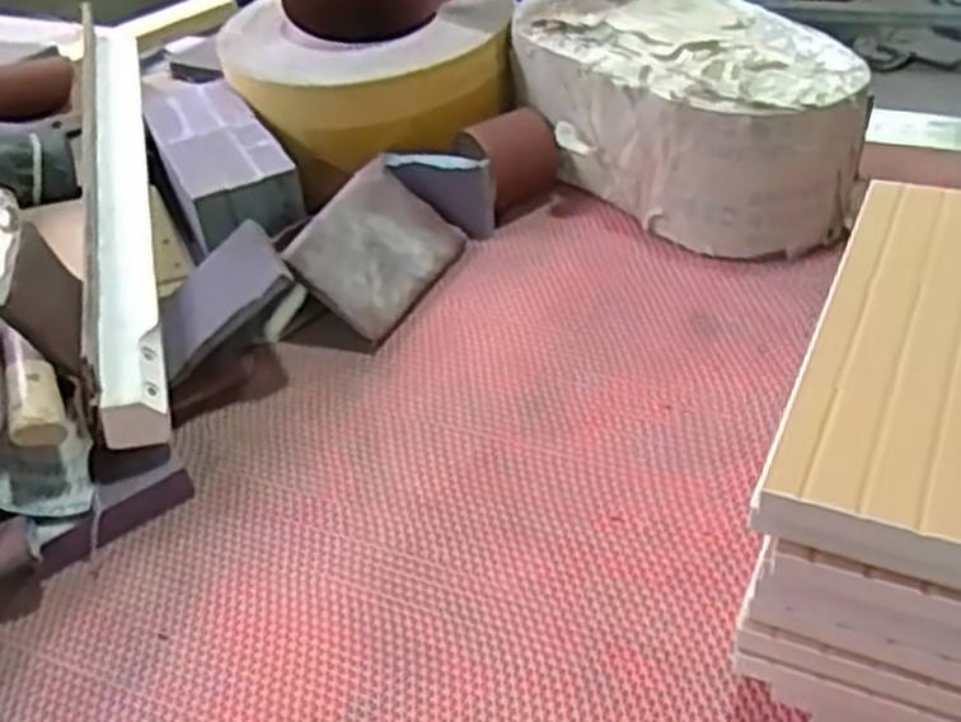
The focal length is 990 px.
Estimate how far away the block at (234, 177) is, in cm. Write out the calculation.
Endpoints: (144, 85), (208, 253)
Physical size ≈ 14.0 cm
Size in pixels = √((208 - 144)² + (253 - 85)²) = 180 px
Depth = focal length × physical size / size in pixels = 990 × 14.0 / 180 = 77.0 cm
